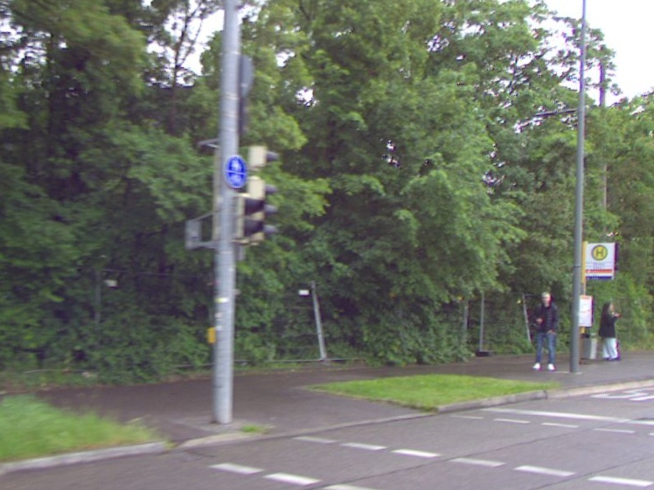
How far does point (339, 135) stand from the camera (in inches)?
861

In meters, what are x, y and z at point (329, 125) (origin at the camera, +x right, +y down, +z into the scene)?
(-0.02, -2.76, 21.72)

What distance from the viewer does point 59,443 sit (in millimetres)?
8407

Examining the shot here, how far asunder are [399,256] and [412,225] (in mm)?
993

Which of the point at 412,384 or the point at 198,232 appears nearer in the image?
the point at 198,232

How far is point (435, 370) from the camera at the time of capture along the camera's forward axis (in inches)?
766

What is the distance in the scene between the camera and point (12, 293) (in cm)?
1403

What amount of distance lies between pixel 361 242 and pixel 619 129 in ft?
62.9

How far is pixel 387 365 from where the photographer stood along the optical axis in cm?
2155

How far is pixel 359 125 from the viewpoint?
23.7 meters

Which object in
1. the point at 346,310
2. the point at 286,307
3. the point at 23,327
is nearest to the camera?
the point at 23,327

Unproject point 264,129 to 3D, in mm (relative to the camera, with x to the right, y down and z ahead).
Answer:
(-1200, -2077, 16560)

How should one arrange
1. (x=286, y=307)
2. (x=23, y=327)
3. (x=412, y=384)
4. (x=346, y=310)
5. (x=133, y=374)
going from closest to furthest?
(x=23, y=327) < (x=133, y=374) < (x=412, y=384) < (x=286, y=307) < (x=346, y=310)

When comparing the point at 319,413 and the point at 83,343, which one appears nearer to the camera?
the point at 319,413

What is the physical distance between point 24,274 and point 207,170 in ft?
11.6

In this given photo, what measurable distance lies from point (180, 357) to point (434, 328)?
9.35 metres

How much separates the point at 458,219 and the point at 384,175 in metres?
1.93

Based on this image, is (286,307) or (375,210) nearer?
(286,307)

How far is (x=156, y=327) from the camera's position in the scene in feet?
54.9

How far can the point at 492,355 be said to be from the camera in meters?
27.0

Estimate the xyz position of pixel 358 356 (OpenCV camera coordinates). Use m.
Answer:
(0.71, 2.66, 22.03)

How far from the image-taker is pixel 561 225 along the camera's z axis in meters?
28.6

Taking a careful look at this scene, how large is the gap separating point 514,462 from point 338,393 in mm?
6070
